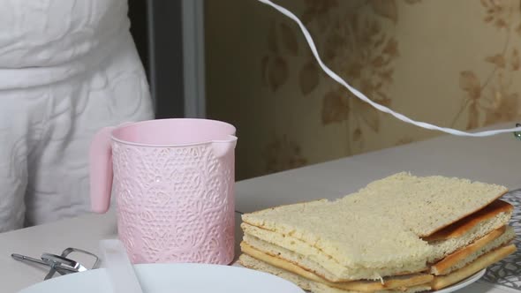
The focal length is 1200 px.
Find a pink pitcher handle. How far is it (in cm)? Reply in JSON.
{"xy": [101, 170], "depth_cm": 118.4}
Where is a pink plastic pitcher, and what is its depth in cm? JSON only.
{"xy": [168, 189], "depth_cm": 110.7}
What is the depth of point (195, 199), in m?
1.114
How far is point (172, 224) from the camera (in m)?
1.115
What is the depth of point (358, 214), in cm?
112.1
